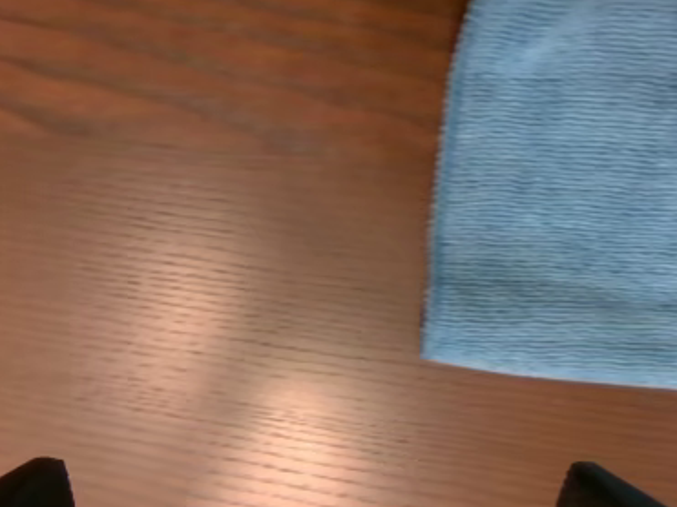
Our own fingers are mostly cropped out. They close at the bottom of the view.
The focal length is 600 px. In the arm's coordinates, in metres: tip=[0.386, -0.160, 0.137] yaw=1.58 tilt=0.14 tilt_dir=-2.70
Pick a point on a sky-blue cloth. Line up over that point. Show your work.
Sky-blue cloth: pixel (661, 221)
Spot straight below the gripper: (327, 248)
Error right in the picture ≈ 0.122 m
Error up in the picture ≈ 0.016 m
Picture right, in the arm's axes = (cos(yaw), sin(yaw)) = (cos(1.58), sin(1.58)) = (-0.009, 1.000)
Picture up, in the arm's axes = (-sin(yaw), cos(yaw)) = (-1.000, -0.009)
Move = error right * picture right + error up * picture up = 0.122 * (-0.009, 1.000) + 0.016 * (-1.000, -0.009) = (-0.017, 0.122) m
New position = tip + move = (0.386, -0.160) + (-0.017, 0.122) = (0.369, -0.038) m
Distance to move = sqrt((-0.017)^2 + 0.122^2) = 0.123 m
Lined up already (within 0.02 m)? 0.123 >= 0.02, so no
